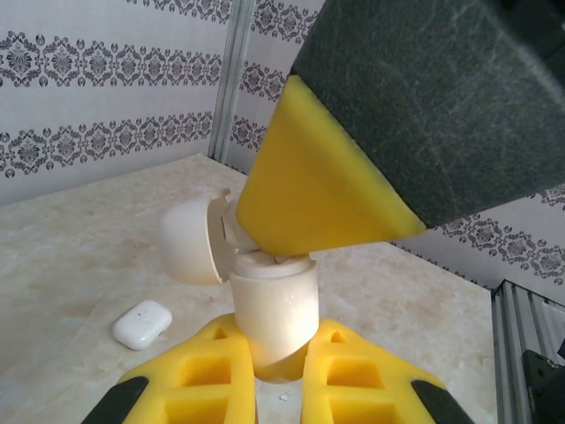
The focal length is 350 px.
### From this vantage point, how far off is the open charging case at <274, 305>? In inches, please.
~2.9 inches

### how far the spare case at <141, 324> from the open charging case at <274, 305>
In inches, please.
~13.4 inches

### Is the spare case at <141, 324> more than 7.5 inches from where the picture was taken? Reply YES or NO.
YES

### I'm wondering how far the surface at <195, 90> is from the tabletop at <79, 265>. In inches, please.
~19.3 inches

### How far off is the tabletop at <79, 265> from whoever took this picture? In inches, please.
~17.6 inches

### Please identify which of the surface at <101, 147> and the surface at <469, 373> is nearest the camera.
the surface at <469, 373>

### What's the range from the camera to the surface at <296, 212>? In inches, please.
~2.7 inches

